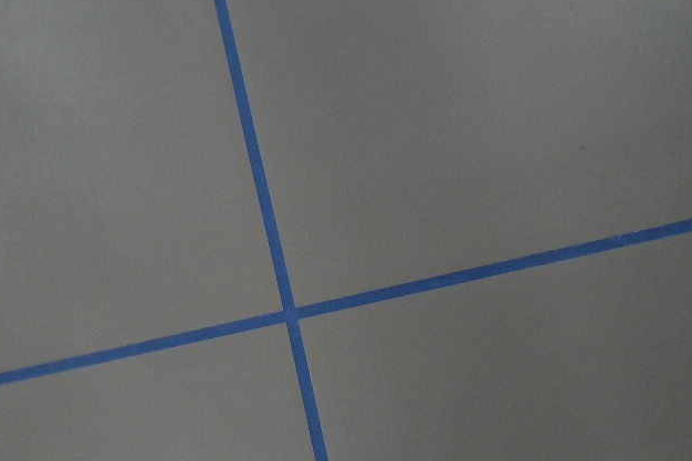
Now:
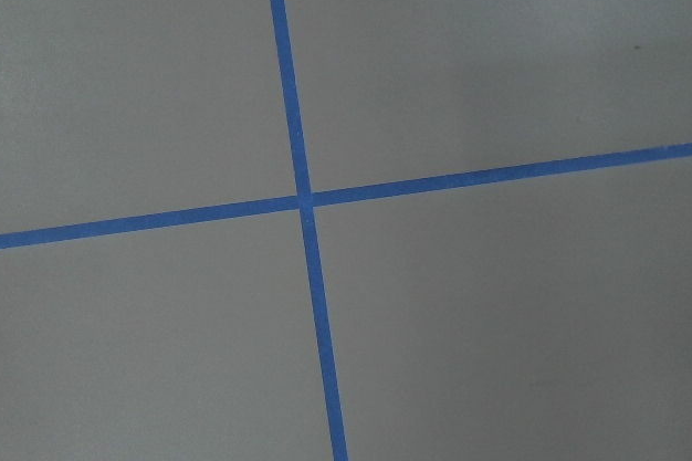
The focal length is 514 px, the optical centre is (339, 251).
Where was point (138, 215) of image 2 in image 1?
[147, 339]
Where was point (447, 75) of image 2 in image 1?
[407, 191]
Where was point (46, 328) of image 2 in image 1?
[77, 444]
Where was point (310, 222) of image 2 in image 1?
[295, 334]
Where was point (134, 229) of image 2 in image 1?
[144, 352]
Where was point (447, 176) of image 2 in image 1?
[415, 282]
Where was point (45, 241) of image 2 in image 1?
[71, 368]
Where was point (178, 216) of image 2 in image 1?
[181, 337]
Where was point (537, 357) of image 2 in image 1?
[514, 442]
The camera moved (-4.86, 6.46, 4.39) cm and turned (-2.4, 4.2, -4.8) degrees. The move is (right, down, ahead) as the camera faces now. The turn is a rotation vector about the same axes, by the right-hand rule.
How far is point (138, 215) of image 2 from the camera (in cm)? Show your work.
Same point in image 1: (147, 339)
Lens distortion: small
Without the rotation = (147, 339) rotated by (2.4, -4.2, 4.8) degrees = (98, 301)
Parallax in y = 301 - 215 = 86 px
Pixels from centre = 301 - 251 = 50 px
Depth = (focal length * move down - pixels from centre * move ahead) / parallax = (514 * 6.46 - 50 * 4.39) / 86 = (3320.44 - 219.5) / 86 = 3100.94 / 86 = 36.1 cm
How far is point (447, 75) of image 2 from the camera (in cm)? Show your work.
Same point in image 1: (407, 191)
Lens distortion: small
Without the rotation = (407, 191) rotated by (2.4, -4.2, 4.8) degrees = (375, 174)
Parallax in y = 174 - 75 = 99 px
Pixels from centre = 174 - 251 = -77 px
Depth = (focal length * move down - pixels from centre * move ahead) / parallax = (514 * 6.46 - (-77) * 4.39) / 99 = (3320.44 - (-338.03)) / 99 = 3658.47 / 99 = 37.0 cm
